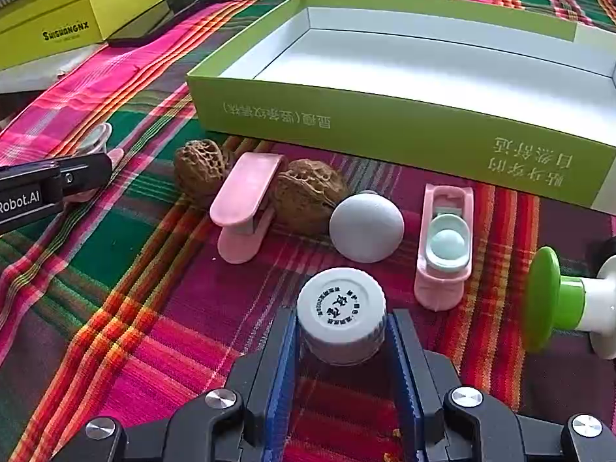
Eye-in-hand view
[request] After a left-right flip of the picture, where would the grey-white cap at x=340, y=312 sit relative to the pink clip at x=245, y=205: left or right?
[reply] Left
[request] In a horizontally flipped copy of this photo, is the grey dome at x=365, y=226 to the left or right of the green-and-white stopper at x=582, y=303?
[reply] Right
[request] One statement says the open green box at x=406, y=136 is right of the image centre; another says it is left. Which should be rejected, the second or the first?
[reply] The second
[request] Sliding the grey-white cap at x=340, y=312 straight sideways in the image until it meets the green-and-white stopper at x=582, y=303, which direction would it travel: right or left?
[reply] Right
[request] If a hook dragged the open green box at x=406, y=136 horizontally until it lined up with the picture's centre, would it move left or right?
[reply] Left
